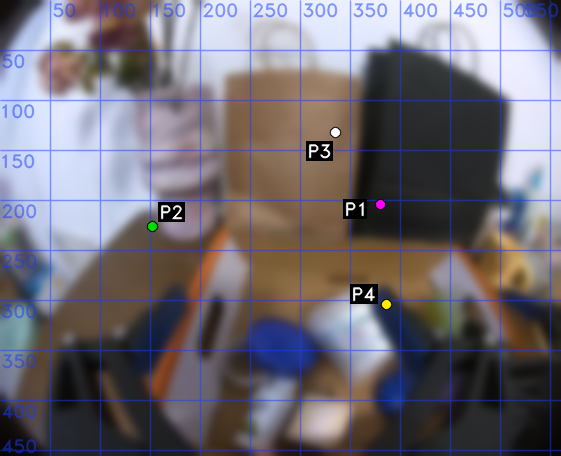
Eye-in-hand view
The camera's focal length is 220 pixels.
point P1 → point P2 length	38.9 centimetres
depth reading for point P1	26.6 centimetres
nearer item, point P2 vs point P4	point P4
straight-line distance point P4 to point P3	24.5 centimetres
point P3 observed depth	26.9 centimetres
